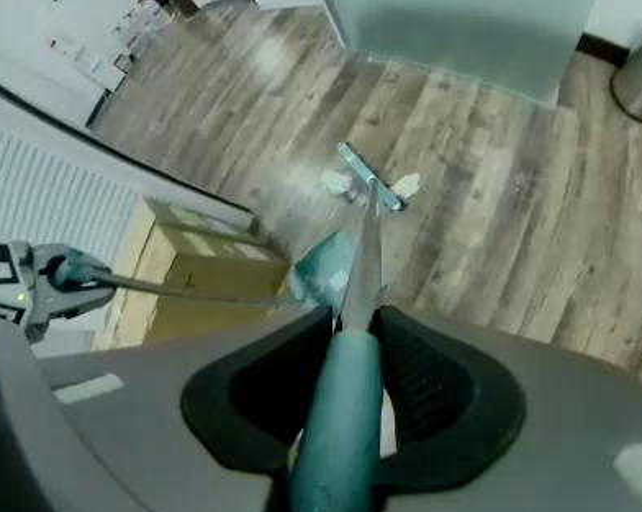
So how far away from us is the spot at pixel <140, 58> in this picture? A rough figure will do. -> 227 centimeters
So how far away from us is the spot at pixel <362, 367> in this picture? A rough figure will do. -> 9 centimeters
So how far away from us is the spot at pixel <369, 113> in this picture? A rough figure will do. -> 81 centimeters
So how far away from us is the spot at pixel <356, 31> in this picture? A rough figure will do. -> 73 centimeters
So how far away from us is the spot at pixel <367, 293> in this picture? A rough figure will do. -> 12 centimeters
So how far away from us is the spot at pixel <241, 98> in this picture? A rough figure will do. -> 114 centimeters
